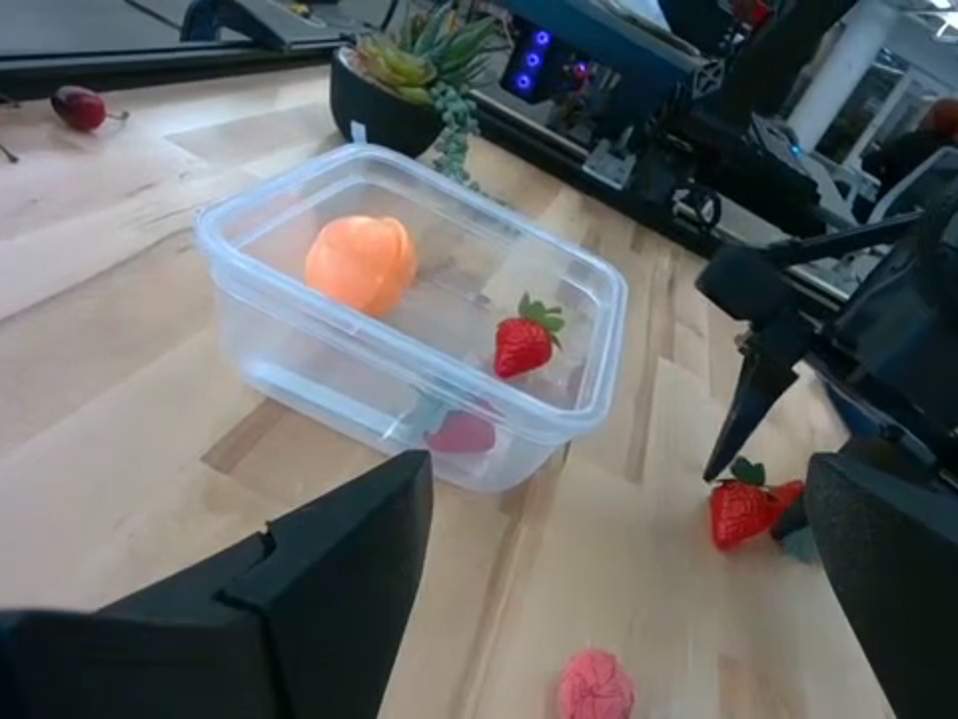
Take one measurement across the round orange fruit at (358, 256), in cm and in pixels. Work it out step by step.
Real size ≈ 5.1 cm
Edge pixels: (315, 237), (412, 281)
Apparent size = √((412 − 315)² + (281 − 237)²) = 107 px
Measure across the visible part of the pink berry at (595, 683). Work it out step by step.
Real size ≈ 2.5 cm
Edge pixels: (559, 683), (631, 683)
Apparent size = 631 − 559 = 72 px
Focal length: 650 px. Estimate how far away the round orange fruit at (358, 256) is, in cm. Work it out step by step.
Depth = focal length × real size ÷ apparent size = 650 × 5.1 ÷ 107 = 31.0 cm
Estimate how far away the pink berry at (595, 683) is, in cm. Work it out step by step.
Depth = focal length × real size ÷ apparent size = 650 × 2.5 ÷ 72 = 22.6 cm
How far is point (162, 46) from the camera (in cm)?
45.9
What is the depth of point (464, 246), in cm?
38.7
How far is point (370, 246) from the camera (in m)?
0.32
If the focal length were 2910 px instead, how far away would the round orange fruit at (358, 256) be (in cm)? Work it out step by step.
Depth = focal length × real size ÷ apparent size = 2910 × 5.1 ÷ 107 = 138.7 cm
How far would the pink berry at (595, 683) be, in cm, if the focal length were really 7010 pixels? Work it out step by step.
Depth = focal length × real size ÷ apparent size = 7010 × 2.5 ÷ 72 = 243.4 cm
